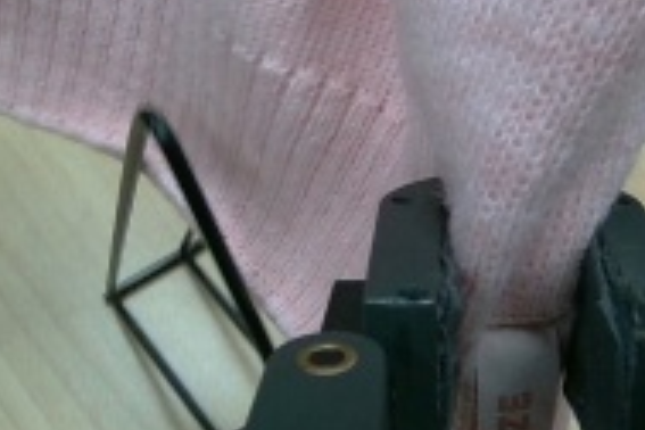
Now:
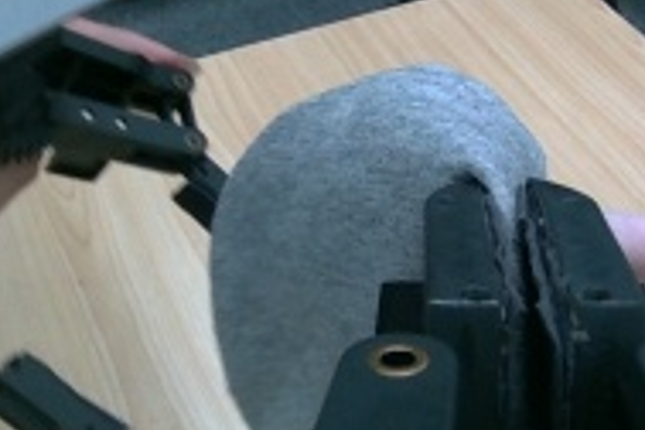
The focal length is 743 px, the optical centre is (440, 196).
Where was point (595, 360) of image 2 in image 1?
on the gripper
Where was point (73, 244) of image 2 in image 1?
out of view
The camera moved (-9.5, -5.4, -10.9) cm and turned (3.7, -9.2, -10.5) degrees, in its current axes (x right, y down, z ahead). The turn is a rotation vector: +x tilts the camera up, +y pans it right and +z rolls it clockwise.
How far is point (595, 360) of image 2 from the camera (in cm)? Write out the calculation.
In image 1: it moves with the camera, so can't triangulate
Depth ~ 7.8 cm
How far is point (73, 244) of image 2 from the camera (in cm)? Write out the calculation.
In image 1: out of view, so can't triangulate
Depth ~ 44.2 cm
